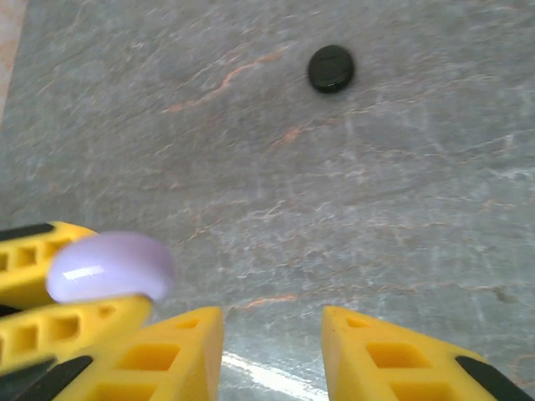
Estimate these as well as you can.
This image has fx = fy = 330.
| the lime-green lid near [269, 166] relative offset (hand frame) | no lime-green lid visible |
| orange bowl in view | no |
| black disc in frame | yes |
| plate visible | no |
